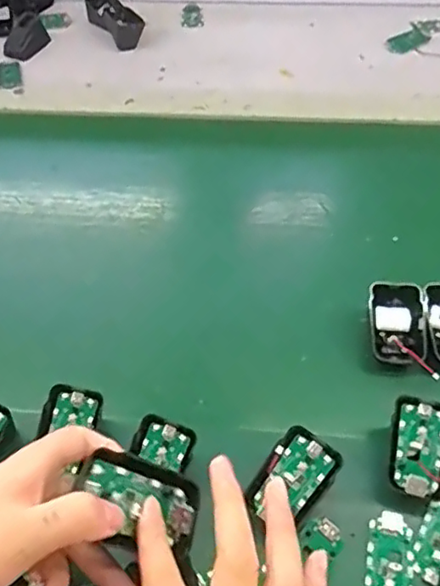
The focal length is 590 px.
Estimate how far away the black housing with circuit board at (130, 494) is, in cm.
31.0
